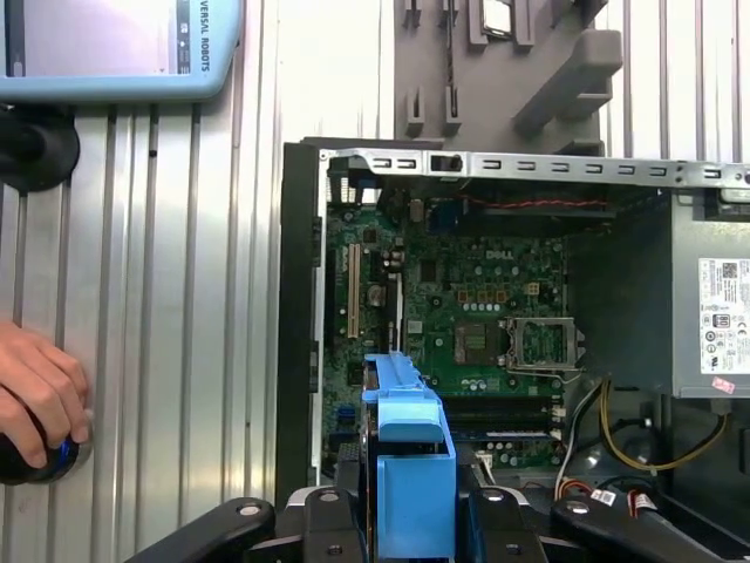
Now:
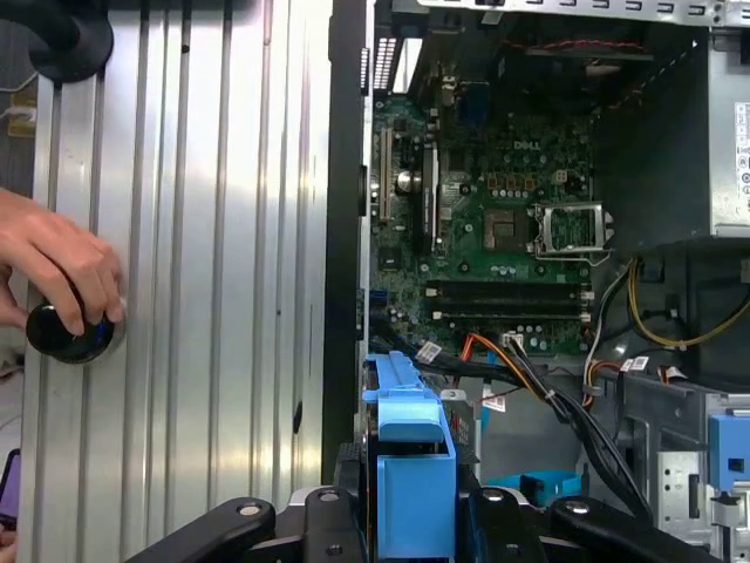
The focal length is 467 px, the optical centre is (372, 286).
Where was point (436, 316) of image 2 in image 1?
hidden
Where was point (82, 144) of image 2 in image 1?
[48, 252]
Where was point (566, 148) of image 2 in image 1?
[539, 257]
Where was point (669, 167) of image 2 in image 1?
[637, 308]
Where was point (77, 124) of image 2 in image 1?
[43, 232]
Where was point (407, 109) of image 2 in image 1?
[377, 220]
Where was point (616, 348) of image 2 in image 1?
[589, 459]
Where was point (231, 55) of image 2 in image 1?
[199, 160]
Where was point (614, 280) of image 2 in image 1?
[587, 393]
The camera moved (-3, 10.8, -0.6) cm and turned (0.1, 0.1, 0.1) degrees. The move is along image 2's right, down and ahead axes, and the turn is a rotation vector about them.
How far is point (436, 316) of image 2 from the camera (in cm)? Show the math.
Match in image 1: hidden, so can't triangulate
Depth by eye ≈ 41.7 cm
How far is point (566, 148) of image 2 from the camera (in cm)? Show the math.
Match in image 1: (539, 257)
Lens distortion: small
Corrected for the turn = (539, 257) rotated by (-0.1, -0.1, -0.1) degrees = (538, 258)
Parallax in y = 258 − 148 = 110 px
Pixels from centre = 258 − 286 = -28 px
Depth = (focal length × move down − pixels from centre × move ahead) ÷ parallax = (467 × 10.8 − (-28) × (-0.6)) ÷ 110 = (5043.6 − 16.8) ÷ 110 = 5026.8 ÷ 110 = 45.7 cm
